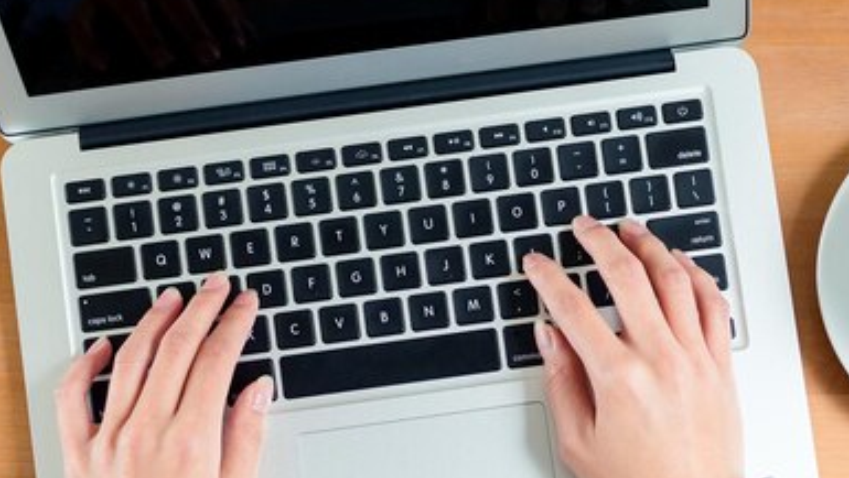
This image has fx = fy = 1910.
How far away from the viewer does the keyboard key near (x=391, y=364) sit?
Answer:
Around 80.1 centimeters.
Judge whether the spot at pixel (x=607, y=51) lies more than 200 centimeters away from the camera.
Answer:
No
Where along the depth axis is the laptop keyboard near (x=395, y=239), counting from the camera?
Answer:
Depth: 80.8 centimeters.
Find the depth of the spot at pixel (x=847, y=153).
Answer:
Somewhere near 83.0 centimeters.
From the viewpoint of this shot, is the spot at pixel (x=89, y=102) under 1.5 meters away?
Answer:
Yes
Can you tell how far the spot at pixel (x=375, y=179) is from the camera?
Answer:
The camera is 81.3 centimeters from the spot at pixel (x=375, y=179).
